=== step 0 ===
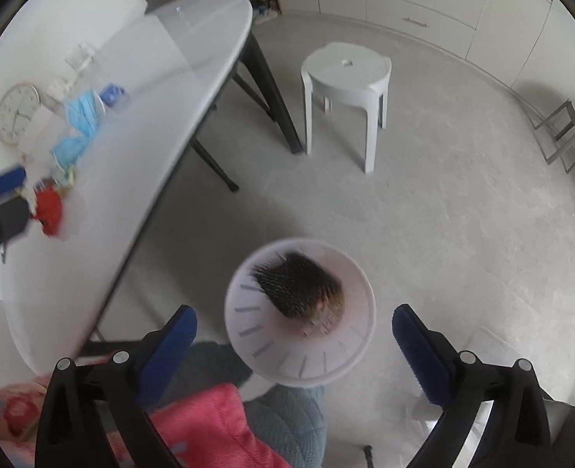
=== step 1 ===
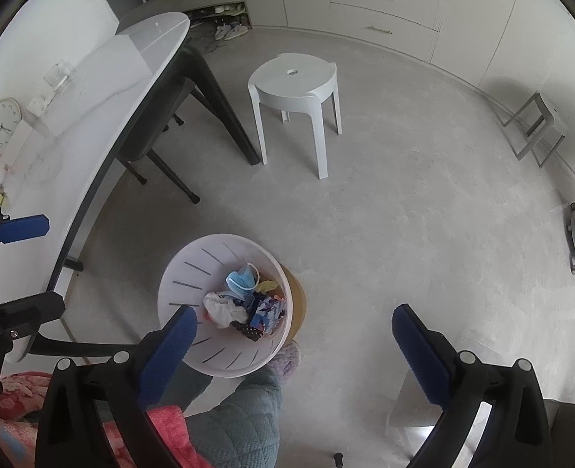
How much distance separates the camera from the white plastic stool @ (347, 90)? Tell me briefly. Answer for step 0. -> The depth is 22.9 in.
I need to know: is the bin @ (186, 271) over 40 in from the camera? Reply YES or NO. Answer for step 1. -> NO.
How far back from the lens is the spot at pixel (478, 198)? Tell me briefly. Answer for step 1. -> Its depth is about 34.4 in.
